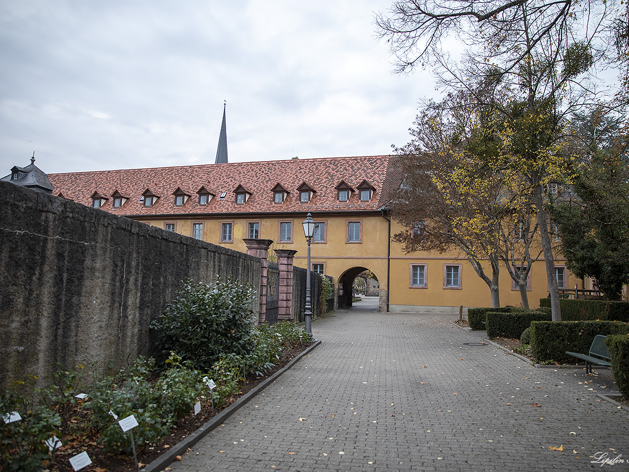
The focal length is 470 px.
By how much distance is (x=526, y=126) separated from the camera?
12196 mm

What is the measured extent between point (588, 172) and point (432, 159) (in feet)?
21.7

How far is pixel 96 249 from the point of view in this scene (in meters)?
5.72

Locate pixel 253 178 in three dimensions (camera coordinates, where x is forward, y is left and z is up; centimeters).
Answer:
(3597, 464, 440)

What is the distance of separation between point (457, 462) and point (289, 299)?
12.8 m

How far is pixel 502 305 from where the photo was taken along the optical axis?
29.4 metres

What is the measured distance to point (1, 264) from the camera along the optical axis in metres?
4.23

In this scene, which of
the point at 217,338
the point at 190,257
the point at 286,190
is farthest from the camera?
the point at 286,190

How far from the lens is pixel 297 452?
4.61 metres

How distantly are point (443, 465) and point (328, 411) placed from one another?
2104 millimetres

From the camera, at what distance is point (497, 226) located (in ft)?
64.1

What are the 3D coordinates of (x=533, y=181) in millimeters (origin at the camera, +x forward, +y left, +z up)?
(13363, -6307, 1565)

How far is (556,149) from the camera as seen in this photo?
12336 mm

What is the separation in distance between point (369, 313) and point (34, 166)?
2410cm

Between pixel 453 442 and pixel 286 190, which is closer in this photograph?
pixel 453 442

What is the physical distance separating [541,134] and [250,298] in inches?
355

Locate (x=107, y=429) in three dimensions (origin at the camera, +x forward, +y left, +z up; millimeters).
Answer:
(3994, 1747, -1634)

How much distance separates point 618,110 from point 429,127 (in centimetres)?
1031

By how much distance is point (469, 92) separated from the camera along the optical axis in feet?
46.1

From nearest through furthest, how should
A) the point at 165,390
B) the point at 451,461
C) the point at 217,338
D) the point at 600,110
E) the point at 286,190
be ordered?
the point at 451,461 < the point at 165,390 < the point at 217,338 < the point at 600,110 < the point at 286,190

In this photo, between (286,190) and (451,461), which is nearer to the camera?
(451,461)

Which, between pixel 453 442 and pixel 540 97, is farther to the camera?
pixel 540 97

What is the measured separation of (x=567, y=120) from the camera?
12.7 m
